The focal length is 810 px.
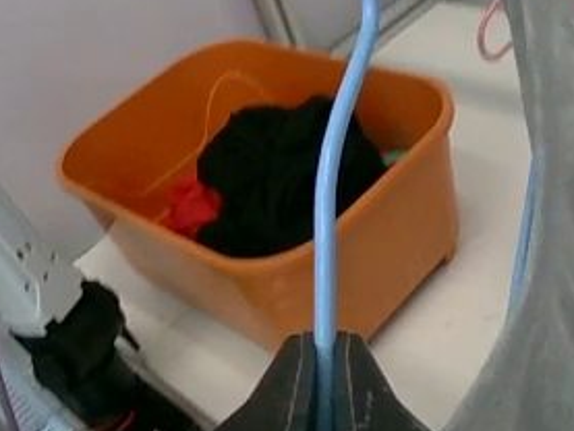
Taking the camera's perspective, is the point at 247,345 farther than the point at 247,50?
No

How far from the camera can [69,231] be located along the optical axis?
1.041 metres

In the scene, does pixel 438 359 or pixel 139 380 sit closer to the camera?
pixel 438 359

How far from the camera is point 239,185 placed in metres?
0.760

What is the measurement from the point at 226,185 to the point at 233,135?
0.183ft

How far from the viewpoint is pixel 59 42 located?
0.955 metres

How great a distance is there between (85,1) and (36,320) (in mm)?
444

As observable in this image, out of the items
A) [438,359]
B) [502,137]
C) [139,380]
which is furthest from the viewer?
[502,137]

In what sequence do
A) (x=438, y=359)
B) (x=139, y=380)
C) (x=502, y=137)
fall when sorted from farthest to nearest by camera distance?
(x=502, y=137) → (x=139, y=380) → (x=438, y=359)

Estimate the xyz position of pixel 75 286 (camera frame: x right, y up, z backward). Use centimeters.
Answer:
(-17.9, -6.1, -69.5)

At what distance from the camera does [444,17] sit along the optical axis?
3.882 ft

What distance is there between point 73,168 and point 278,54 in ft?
0.829

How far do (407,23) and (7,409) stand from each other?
30.04 inches

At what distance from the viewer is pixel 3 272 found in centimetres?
64.4

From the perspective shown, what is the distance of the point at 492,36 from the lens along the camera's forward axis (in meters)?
1.102

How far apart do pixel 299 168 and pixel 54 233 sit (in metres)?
0.434

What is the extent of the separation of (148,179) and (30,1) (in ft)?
0.764

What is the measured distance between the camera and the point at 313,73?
0.868 metres

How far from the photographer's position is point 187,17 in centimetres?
105.3

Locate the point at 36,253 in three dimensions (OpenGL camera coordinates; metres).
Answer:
(-0.201, -0.031, -0.659)

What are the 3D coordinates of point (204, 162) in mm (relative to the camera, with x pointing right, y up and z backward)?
(-82, 52, -816)

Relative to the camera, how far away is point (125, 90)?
1.029 m

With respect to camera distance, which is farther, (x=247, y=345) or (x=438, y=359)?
(x=247, y=345)
